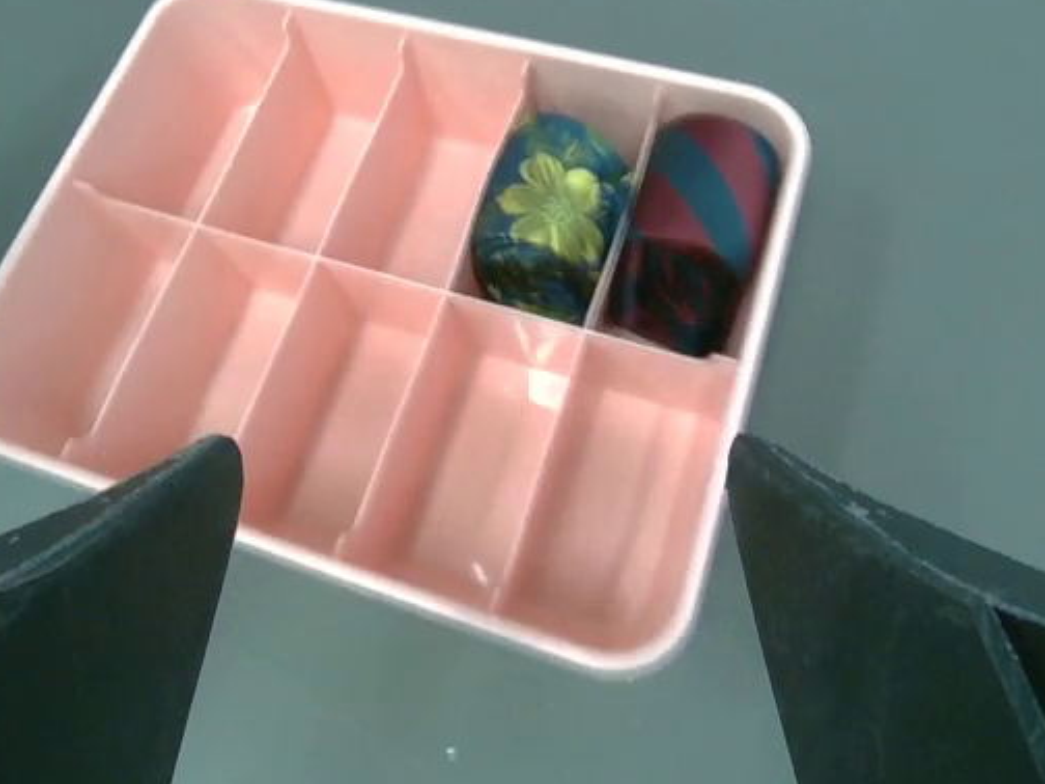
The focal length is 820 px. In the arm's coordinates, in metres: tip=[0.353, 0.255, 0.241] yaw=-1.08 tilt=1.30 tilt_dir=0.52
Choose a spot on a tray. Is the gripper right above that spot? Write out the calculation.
Tray: pixel (235, 260)
Going straight down, the gripper lands at: (536, 602)
Gap right in the image ≈ -0.140 m
Gap up in the image ≈ 0.153 m
Image right, in the arm's axes = (cos(yaw), sin(yaw)) = (cos(-1.08), sin(-1.08)) = (0.471, -0.882)
Image up, in the arm's axes = (-sin(yaw), cos(yaw)) = (0.882, 0.471)
Move = gap right × image right + gap up × image up = -0.140 × (0.471, -0.882) + 0.153 × (0.882, 0.471) = (0.069, 0.196) m
Goal = tip + move = (0.353, 0.255) + (0.069, 0.196) = (0.422, 0.451) m
Distance to move = √(0.069² + 0.196²) = 0.208 m
Lined up (within 0.02 m)? 0.208 ≥ 0.02, so no
